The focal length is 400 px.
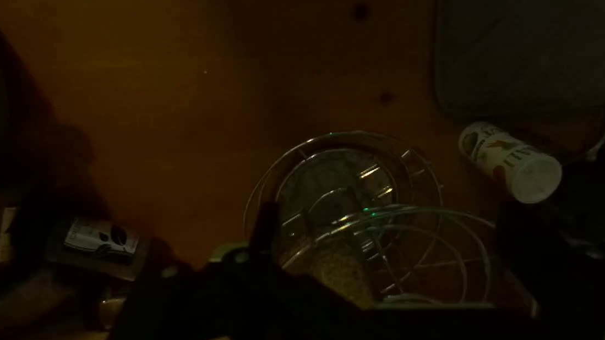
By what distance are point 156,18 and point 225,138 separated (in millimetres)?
108

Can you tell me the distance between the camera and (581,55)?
14.18 inches

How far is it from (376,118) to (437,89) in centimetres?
6.0

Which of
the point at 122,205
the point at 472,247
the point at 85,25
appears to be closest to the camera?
the point at 85,25

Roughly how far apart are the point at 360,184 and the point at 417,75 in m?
0.11

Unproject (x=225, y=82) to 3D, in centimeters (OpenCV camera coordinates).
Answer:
(-6.3, -7.2, 33.3)

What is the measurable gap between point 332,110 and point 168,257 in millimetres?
213

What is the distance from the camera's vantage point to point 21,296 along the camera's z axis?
349 millimetres

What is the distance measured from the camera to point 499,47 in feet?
1.14

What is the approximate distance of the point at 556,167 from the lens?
1.003ft

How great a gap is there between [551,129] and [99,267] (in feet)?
1.45

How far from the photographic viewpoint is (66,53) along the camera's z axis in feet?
1.00

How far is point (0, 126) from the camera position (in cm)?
28.9

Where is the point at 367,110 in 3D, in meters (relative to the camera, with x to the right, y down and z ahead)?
(0.059, -0.053, 0.361)

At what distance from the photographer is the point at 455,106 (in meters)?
0.37

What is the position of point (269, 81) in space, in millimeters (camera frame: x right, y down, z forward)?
(-28, -74, 338)

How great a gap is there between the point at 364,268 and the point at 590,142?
1.158ft

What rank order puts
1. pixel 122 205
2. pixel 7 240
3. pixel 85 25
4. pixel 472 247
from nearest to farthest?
pixel 85 25 → pixel 7 240 → pixel 122 205 → pixel 472 247

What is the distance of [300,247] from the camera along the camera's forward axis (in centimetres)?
20.7

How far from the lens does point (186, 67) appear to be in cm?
32.3

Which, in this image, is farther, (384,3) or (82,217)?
(82,217)

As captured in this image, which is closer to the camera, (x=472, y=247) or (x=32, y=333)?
(x=32, y=333)

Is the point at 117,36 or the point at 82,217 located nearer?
the point at 117,36
